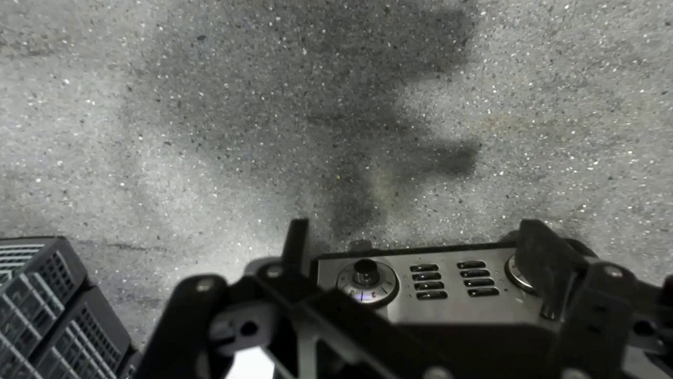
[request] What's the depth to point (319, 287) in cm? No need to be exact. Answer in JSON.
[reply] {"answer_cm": 10}
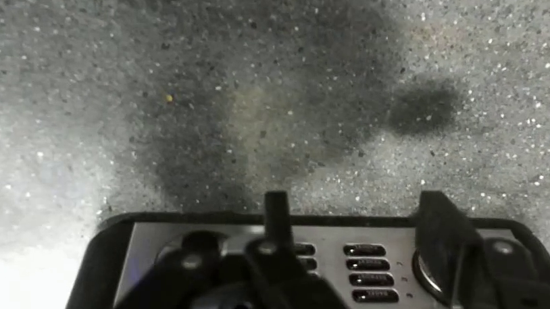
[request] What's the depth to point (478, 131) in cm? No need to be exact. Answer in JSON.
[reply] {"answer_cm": 28}
